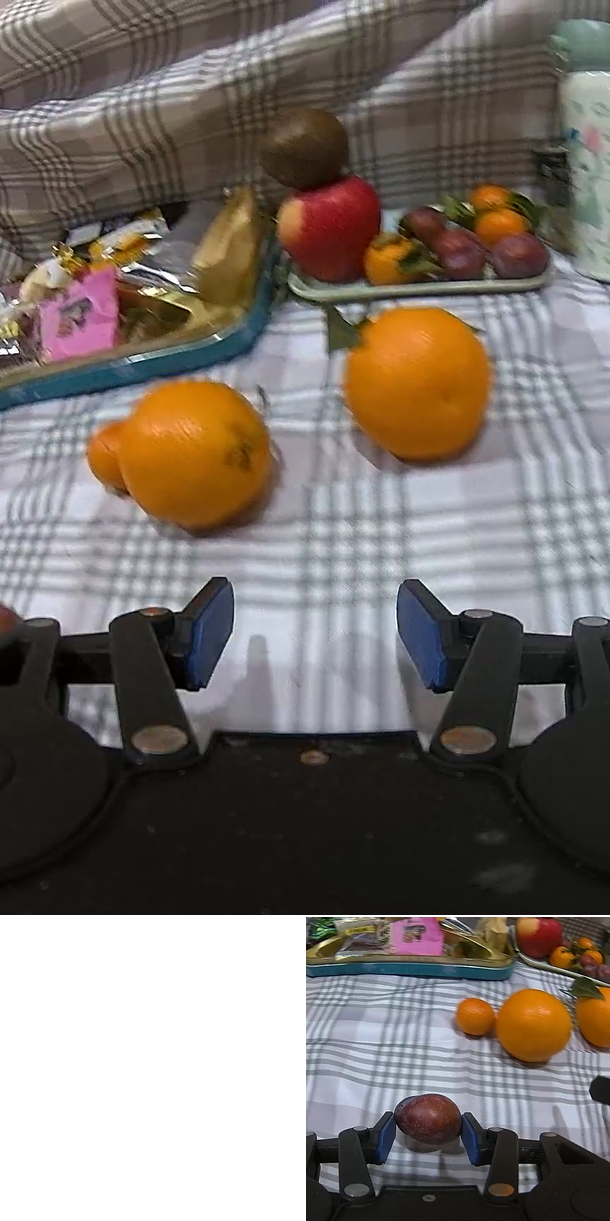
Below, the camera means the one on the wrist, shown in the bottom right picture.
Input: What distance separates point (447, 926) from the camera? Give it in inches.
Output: Its depth is about 11.3 in.
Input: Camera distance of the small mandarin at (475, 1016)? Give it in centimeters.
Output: About 22.5 cm.
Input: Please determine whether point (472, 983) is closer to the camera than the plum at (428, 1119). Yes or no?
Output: No
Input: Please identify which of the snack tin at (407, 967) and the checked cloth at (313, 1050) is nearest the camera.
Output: It looks like the checked cloth is nearer.
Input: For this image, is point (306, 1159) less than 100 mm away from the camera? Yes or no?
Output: Yes
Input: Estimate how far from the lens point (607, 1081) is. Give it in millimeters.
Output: 155 mm.
